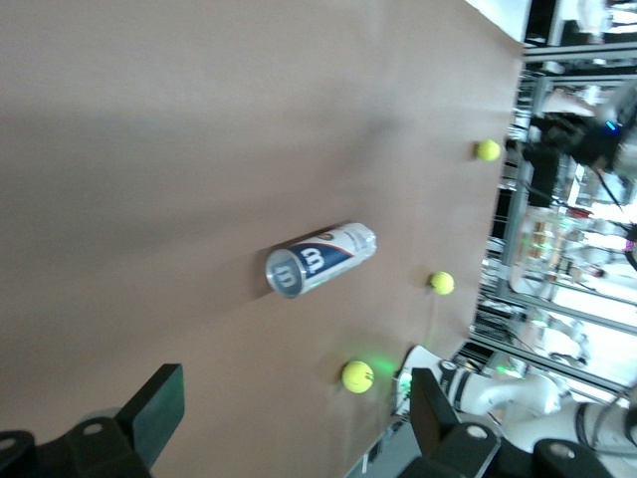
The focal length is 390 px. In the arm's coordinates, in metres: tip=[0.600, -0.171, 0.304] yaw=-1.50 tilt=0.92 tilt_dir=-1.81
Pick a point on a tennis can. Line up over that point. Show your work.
Tennis can: pixel (318, 259)
Going straight down, the gripper lands at: (43, 246)
Error right in the image ~ 0.329 m
Error up in the image ~ -0.106 m
Image right, in the arm's axes = (cos(yaw), sin(yaw)) = (cos(-1.50), sin(-1.50)) = (0.071, -0.997)
Image up, in the arm's axes = (-sin(yaw), cos(yaw)) = (0.997, 0.071)
Move = error right * image right + error up * image up = 0.329 * (0.071, -0.997) + (-0.106) * (0.997, 0.071) = (-0.082, -0.336) m
New position = tip + move = (0.600, -0.171) + (-0.082, -0.336) = (0.518, -0.507) m
Length of the move = sqrt((-0.082)**2 + (-0.336)**2) = 0.346 m
Already lined up (within 0.02 m)? 0.346 >= 0.02, so no
